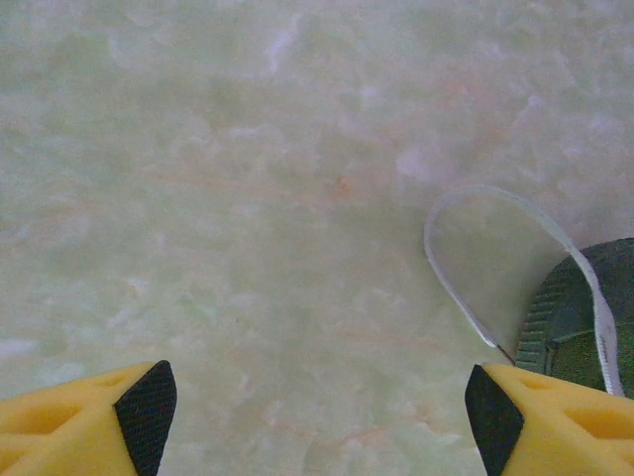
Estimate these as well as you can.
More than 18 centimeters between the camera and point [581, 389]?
no
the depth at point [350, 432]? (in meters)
0.184 meters
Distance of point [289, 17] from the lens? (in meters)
0.220 meters
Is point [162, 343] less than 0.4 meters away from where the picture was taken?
yes
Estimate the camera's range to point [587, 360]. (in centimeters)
16.4 centimeters
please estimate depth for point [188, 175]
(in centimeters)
19.9 centimeters
